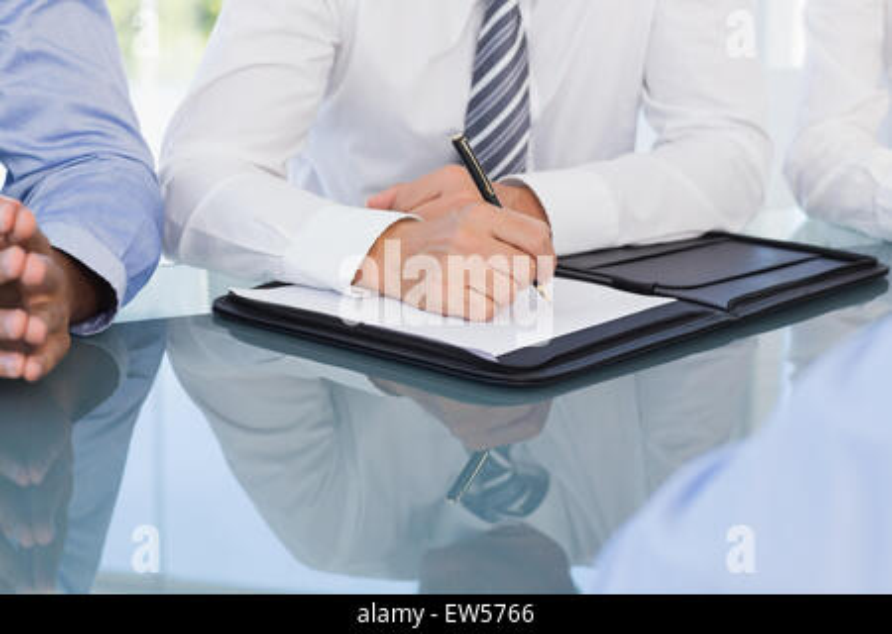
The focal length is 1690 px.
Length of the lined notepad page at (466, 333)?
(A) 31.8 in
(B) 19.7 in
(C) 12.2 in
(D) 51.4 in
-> (C)
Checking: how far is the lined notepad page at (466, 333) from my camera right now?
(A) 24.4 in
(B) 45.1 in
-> (B)
